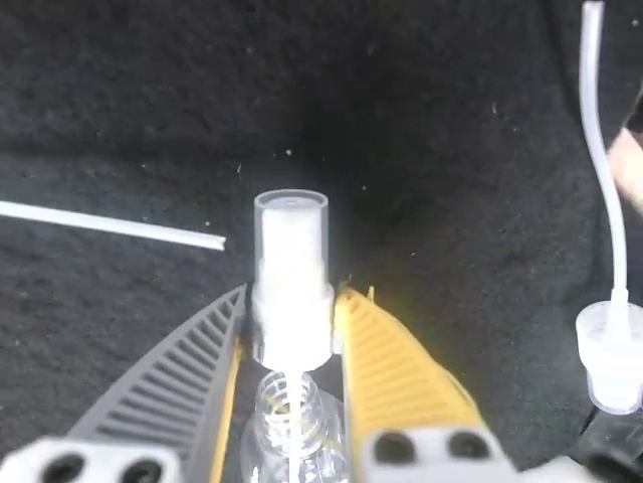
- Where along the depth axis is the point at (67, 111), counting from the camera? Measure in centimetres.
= 12.3
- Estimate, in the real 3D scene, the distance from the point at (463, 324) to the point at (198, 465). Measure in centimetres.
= 10.9
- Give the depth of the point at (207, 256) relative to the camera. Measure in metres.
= 0.145
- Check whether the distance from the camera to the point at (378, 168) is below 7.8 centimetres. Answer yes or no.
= no
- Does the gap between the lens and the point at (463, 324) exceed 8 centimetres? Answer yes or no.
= yes
